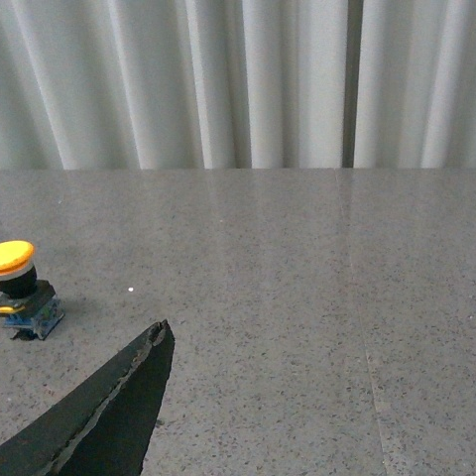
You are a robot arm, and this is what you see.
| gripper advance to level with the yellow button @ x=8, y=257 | 0.170 meters. |
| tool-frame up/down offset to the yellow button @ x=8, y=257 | Down: 0.085 meters. |
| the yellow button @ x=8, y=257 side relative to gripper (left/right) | Left. |
